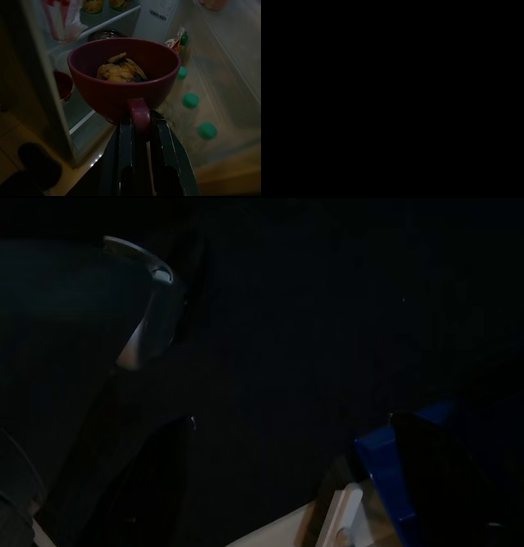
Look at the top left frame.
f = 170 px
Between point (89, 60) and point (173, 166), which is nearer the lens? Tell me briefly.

Going with point (173, 166).

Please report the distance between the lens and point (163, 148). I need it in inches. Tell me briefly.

That's 2.8 inches.

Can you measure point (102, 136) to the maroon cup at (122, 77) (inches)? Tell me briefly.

Best guess: 27.4 inches.

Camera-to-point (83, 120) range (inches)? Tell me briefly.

Looks like 20.8 inches.

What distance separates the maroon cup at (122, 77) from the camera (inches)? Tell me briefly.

It's 5.7 inches away.

